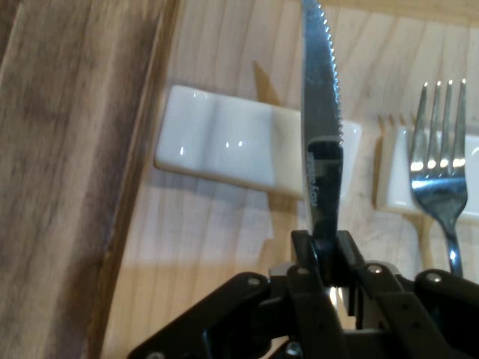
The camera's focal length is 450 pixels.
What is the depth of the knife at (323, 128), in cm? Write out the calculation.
True size ≈ 1.4 cm
Opposite edges: (301, 129), (340, 128)
Size in the image = √((340 − 301)² + (129 − 128)²) = 39 px
Depth = focal length × true size ÷ size in the image = 450 × 1.4 ÷ 39 = 16.2 cm
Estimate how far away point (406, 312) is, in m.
0.107
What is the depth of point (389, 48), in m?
0.264
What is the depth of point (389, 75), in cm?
26.1
